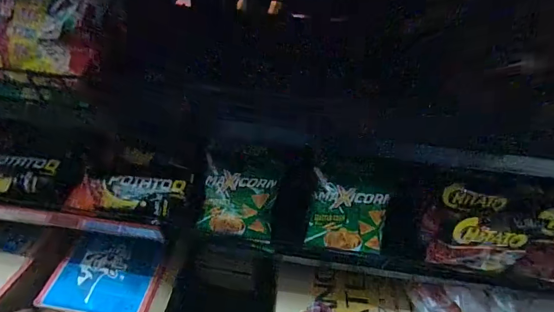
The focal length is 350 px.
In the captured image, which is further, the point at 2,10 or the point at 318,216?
the point at 318,216

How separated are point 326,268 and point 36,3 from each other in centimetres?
58.9

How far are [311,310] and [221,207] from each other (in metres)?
0.23

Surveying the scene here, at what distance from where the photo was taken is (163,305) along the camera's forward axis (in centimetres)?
64.7

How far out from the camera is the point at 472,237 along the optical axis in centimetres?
47.3

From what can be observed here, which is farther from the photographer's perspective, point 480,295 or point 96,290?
point 96,290

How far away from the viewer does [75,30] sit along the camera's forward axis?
1.248 feet

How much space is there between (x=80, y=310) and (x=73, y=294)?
0.109 feet

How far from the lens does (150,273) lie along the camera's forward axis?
672 mm

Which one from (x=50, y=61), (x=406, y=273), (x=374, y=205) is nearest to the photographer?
(x=50, y=61)

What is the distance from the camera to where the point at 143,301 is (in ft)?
2.07

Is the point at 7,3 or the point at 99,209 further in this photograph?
the point at 99,209

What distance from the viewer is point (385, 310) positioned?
0.64 metres

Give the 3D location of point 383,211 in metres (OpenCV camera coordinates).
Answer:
(0.162, 0.085, 0.535)

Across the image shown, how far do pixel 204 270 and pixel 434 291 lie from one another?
0.48m

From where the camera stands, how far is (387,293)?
65.6 cm

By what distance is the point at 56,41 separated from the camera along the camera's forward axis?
0.36 metres

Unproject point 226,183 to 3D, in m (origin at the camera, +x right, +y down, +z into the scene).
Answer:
(-0.079, 0.043, 0.549)

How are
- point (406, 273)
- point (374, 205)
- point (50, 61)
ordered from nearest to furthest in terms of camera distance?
point (50, 61) → point (374, 205) → point (406, 273)

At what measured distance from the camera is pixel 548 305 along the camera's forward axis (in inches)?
21.76

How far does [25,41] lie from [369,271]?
0.61 metres

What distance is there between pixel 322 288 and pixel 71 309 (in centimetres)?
45.1

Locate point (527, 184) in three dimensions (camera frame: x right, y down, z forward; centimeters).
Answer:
(36.0, 4.1, 50.5)
